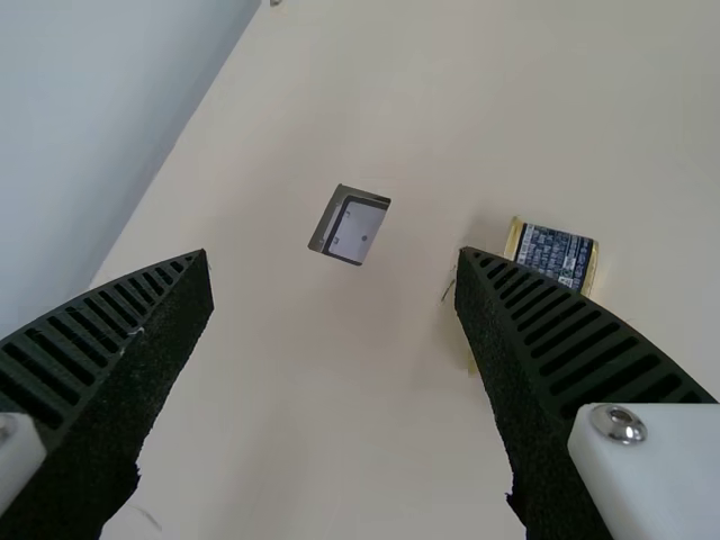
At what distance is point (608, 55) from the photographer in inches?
13.22

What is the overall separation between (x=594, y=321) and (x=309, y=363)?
0.819 ft

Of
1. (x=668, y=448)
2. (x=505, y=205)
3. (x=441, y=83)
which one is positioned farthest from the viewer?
(x=441, y=83)

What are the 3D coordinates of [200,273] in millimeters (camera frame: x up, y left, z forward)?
(-3, 47, 128)

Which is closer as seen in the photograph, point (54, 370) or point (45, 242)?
point (54, 370)

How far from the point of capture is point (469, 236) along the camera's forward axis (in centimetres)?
31.9

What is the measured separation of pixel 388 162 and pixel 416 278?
0.337 feet

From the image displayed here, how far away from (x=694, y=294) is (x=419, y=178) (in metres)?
0.198

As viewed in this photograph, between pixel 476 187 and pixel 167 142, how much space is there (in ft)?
1.119

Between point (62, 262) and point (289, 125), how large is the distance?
261mm

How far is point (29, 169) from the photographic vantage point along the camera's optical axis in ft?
1.243

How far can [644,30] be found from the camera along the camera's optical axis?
335 millimetres

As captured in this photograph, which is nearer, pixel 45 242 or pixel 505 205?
pixel 505 205

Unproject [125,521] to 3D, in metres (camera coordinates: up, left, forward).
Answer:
(-0.188, 0.171, 0.316)

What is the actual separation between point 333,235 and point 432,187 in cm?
8.6

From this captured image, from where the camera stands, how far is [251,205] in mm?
382

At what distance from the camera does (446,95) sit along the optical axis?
0.364 m

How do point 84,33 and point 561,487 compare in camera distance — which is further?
point 84,33

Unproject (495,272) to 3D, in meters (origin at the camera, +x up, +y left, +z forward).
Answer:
(-0.003, -0.036, 0.115)

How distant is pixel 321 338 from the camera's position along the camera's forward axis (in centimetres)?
32.3

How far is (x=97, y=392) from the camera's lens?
0.080m

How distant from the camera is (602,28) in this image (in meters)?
0.344

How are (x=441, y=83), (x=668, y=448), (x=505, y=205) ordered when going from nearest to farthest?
(x=668, y=448), (x=505, y=205), (x=441, y=83)
